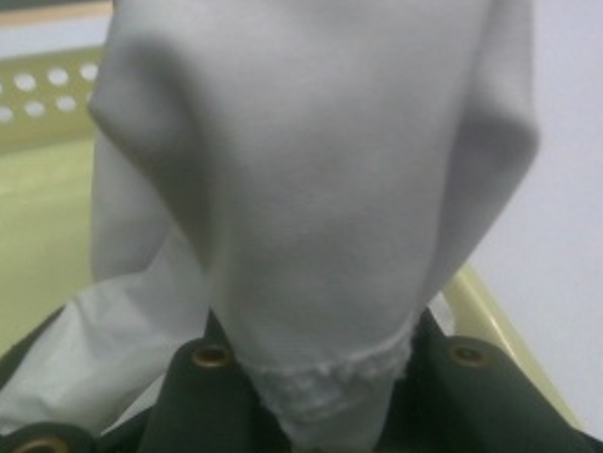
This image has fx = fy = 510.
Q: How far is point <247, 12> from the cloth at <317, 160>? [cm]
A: 1.9 cm
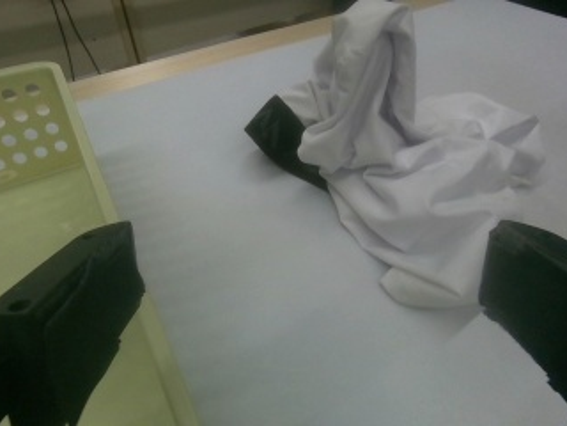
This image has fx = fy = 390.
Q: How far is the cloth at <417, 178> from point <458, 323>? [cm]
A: 8.6 cm
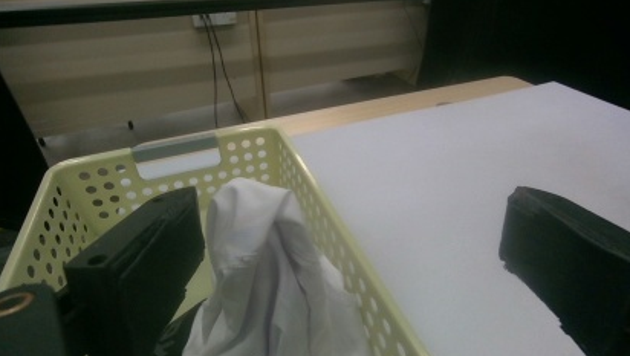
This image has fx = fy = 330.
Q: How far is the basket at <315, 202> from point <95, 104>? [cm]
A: 137.6 cm
